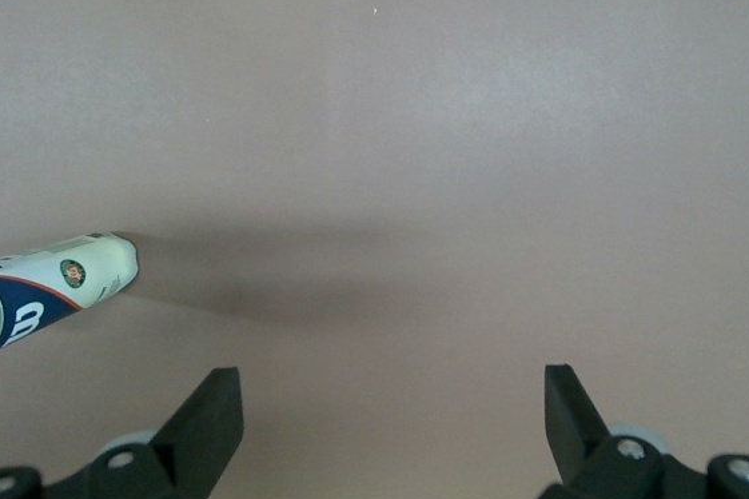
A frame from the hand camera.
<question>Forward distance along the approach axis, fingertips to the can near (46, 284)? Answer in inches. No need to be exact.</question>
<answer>10 in</answer>
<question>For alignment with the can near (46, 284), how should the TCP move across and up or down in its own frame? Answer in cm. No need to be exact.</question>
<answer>left 30 cm; down 5 cm</answer>
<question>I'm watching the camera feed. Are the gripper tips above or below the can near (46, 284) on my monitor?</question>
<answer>below</answer>
